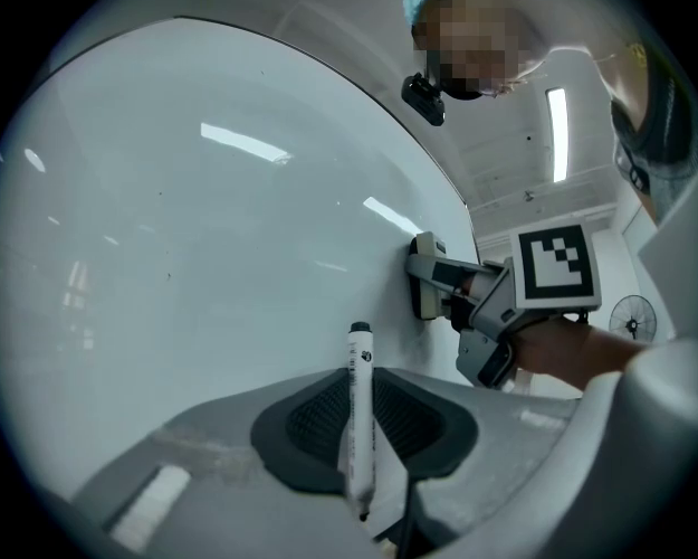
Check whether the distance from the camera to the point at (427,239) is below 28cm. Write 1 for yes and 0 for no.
1

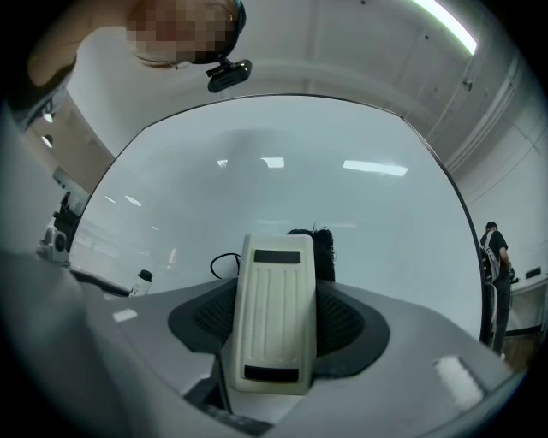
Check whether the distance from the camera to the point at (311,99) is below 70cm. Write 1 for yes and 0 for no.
1

